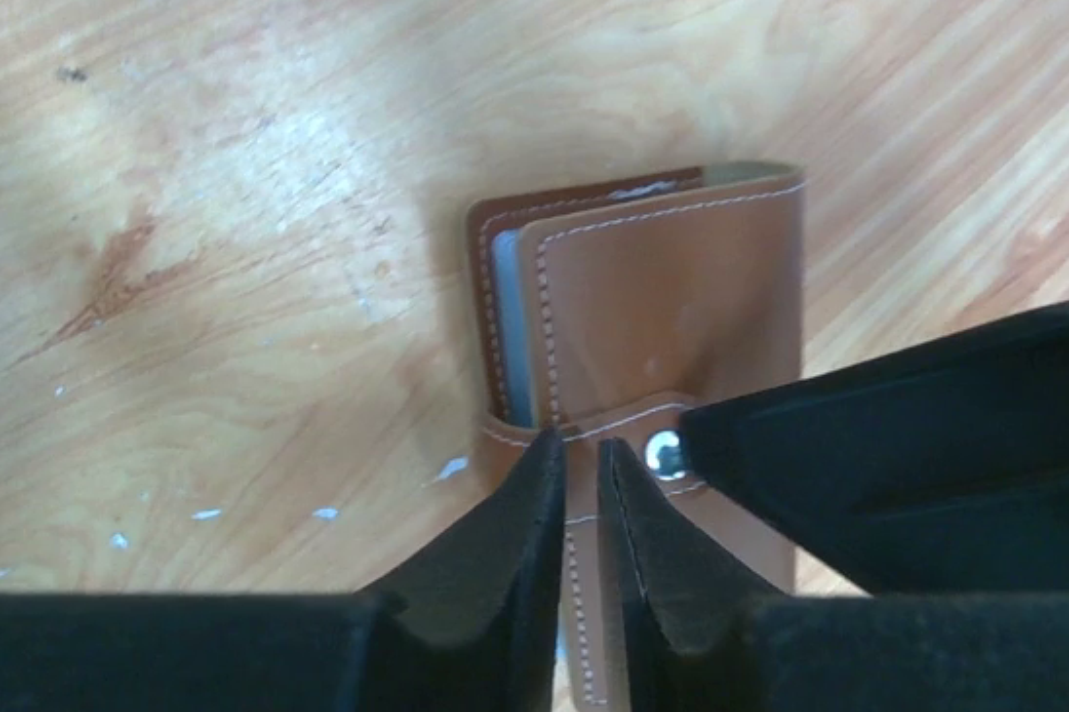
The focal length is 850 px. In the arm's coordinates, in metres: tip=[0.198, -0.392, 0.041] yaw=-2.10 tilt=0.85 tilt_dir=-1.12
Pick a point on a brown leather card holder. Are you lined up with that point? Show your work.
Brown leather card holder: pixel (634, 274)
Spot straight below the gripper: (509, 411)
Gap right in the picture ≈ 0.014 m
Gap up in the picture ≈ 0.030 m
Picture right, in the arm's axes = (cos(yaw), sin(yaw)) = (cos(-2.10), sin(-2.10)) = (-0.505, -0.863)
Picture up, in the arm's axes = (-sin(yaw), cos(yaw)) = (0.863, -0.505)
Move = gap right × picture right + gap up × picture up = 0.014 × (-0.505, -0.863) + 0.030 × (0.863, -0.505) = (0.019, -0.027) m
New position = tip + move = (0.198, -0.392) + (0.019, -0.027) = (0.217, -0.419) m
Distance to move = √(0.019² + (-0.027)²) = 0.033 m
Lined up (within 0.02 m)? 0.033 ≥ 0.02, so no
